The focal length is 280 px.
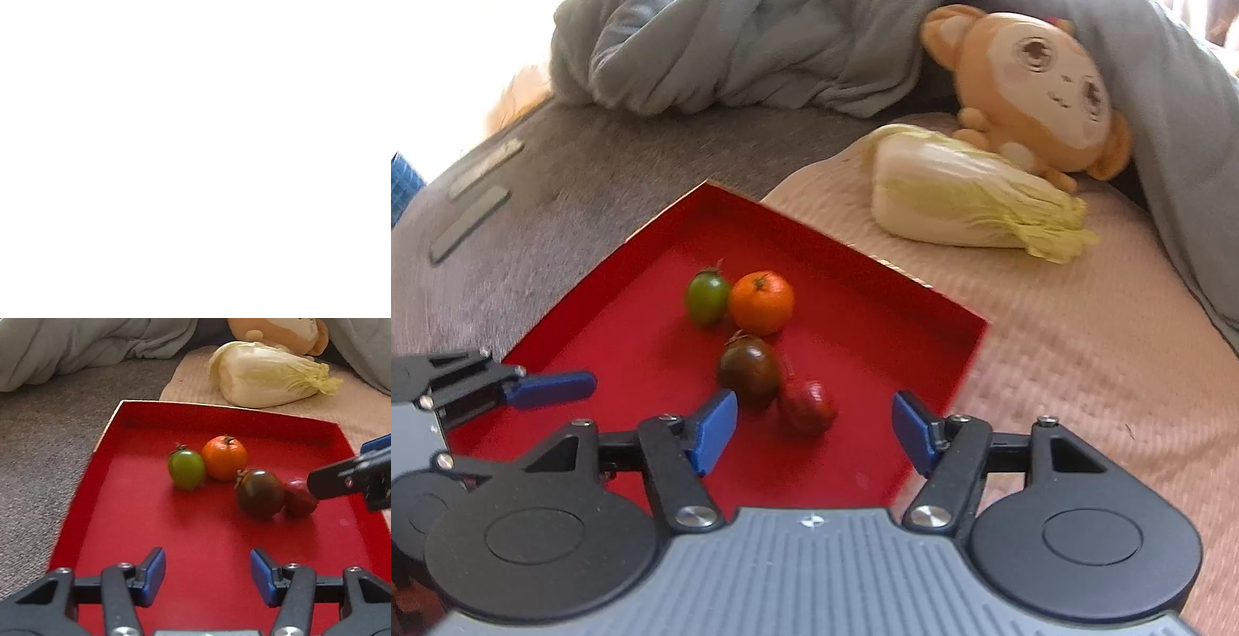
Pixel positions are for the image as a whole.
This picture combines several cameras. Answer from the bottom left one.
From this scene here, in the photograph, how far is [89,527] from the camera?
0.677 feet

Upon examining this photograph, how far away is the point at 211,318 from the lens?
17.56 inches

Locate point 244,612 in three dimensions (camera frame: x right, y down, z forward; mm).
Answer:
(32, 90, 167)

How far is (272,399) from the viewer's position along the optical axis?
33.7 centimetres

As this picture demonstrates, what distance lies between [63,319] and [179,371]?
0.206m

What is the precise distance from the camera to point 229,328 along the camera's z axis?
0.465m

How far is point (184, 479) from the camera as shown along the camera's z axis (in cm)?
22.8

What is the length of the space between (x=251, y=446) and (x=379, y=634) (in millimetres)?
248

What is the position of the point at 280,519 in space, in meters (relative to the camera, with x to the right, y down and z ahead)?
(0.070, 0.035, 0.222)

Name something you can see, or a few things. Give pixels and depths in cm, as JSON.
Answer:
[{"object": "pale cabbage", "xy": [267, 374], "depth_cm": 31.4}, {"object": "rumpled grey-blue duvet", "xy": [60, 325], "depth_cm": 34.2}]

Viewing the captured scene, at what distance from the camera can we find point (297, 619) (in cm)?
6.3

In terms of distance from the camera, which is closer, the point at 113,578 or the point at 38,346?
the point at 113,578

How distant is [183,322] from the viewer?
43.6 cm

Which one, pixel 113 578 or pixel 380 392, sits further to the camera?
pixel 380 392

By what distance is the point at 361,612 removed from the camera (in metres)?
0.059

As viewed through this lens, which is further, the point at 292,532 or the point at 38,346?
the point at 38,346

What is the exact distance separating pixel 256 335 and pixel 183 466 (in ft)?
0.887

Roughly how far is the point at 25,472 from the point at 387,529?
13.64 inches
